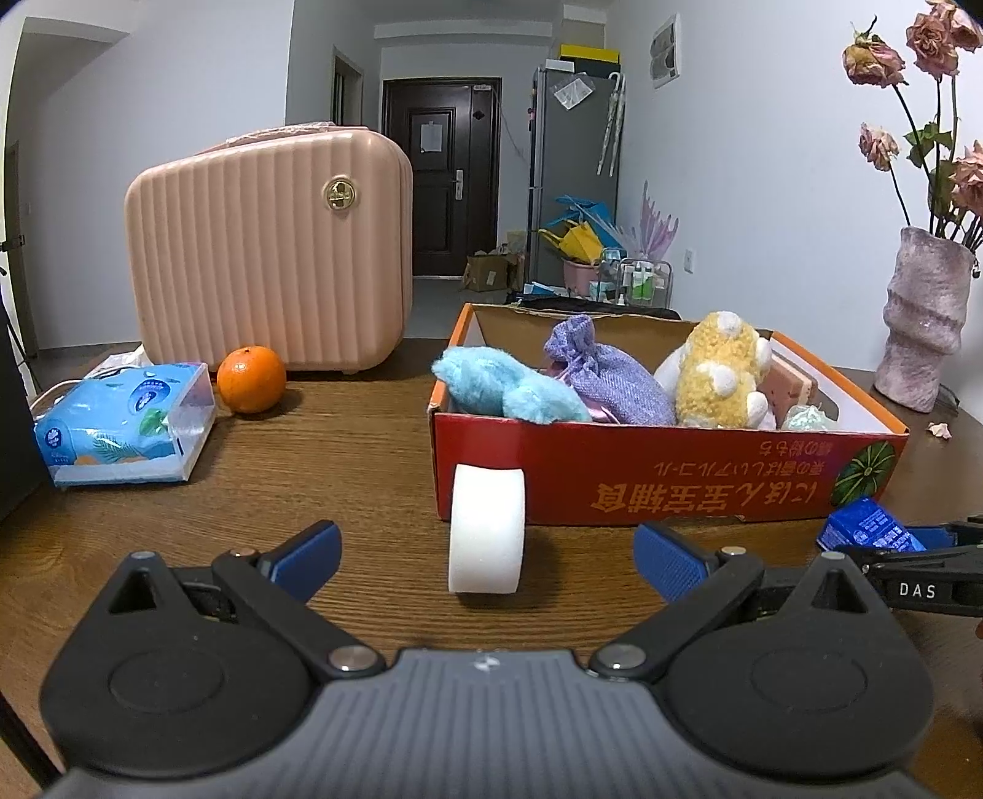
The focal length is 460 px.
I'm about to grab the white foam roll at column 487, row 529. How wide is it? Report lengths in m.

0.031 m

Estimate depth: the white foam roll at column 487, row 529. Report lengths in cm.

18.3 cm

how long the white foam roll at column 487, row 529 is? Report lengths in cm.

5.6 cm

